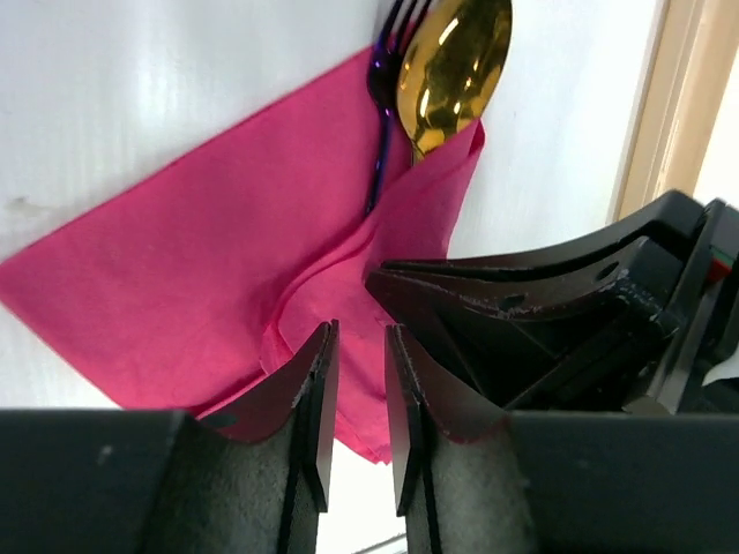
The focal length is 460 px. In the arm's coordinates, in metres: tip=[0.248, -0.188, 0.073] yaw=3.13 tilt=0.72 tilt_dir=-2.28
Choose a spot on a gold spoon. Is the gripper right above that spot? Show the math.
Gold spoon: pixel (457, 51)
Spot straight below the gripper: (295, 281)
Gap right in the picture: about 0.062 m
Gap up in the picture: about 0.092 m
Picture right, in the arm's axes = (cos(yaw), sin(yaw)) = (cos(3.13), sin(3.13)) = (-1.000, 0.012)
Picture up, in the arm's axes = (-sin(yaw), cos(yaw)) = (-0.012, -1.000)
Move = gap right * picture right + gap up * picture up = 0.062 * (-1.000, 0.012) + 0.092 * (-0.012, -1.000) = (-0.063, -0.091) m
Goal = tip + move = (0.248, -0.188) + (-0.063, -0.091) = (0.185, -0.279) m
Distance to move = sqrt((-0.063)^2 + (-0.091)^2) = 0.111 m
Lined up (within 0.02 m)? 0.111 >= 0.02, so no
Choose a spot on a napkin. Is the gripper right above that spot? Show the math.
Napkin: pixel (186, 287)
Spot straight below the gripper: (295, 281)
Gap right in the picture: about -0.044 m
Gap up in the picture: about 0.004 m
Picture right, in the arm's axes = (cos(yaw), sin(yaw)) = (cos(3.13), sin(3.13)) = (-1.000, 0.012)
Picture up, in the arm's axes = (-sin(yaw), cos(yaw)) = (-0.012, -1.000)
Move = gap right * picture right + gap up * picture up = -0.044 * (-1.000, 0.012) + 0.004 * (-0.012, -1.000) = (0.044, -0.005) m
Goal = tip + move = (0.248, -0.188) + (0.044, -0.005) = (0.292, -0.193) m
Distance to move = sqrt(0.044^2 + (-0.005)^2) = 0.044 m
Lined up (within 0.02 m)? 0.044 >= 0.02, so no
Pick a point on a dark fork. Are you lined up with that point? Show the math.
Dark fork: pixel (388, 51)
Spot straight below the gripper: (295, 281)
Gap right in the picture: about 0.043 m
Gap up in the picture: about 0.093 m
Picture right, in the arm's axes = (cos(yaw), sin(yaw)) = (cos(3.13), sin(3.13)) = (-1.000, 0.012)
Picture up, in the arm's axes = (-sin(yaw), cos(yaw)) = (-0.012, -1.000)
Move = gap right * picture right + gap up * picture up = 0.043 * (-1.000, 0.012) + 0.093 * (-0.012, -1.000) = (-0.044, -0.092) m
Goal = tip + move = (0.248, -0.188) + (-0.044, -0.092) = (0.204, -0.280) m
Distance to move = sqrt((-0.044)^2 + (-0.092)^2) = 0.102 m
Lined up (within 0.02 m)? 0.102 >= 0.02, so no
